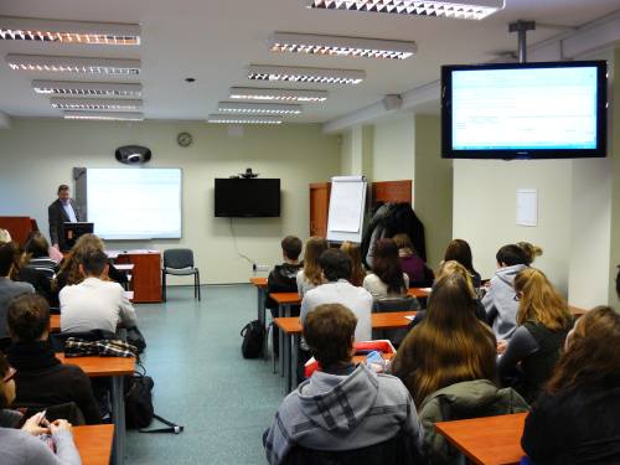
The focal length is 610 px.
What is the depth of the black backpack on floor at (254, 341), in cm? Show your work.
Endpoints: (253, 320), (253, 359)
Real span ≈ 37.7 cm
Apparent span = 359 - 320 = 39 px
Depth = focal length * real span / apparent span = 610 * 37.7 / 39 = 589.7 cm
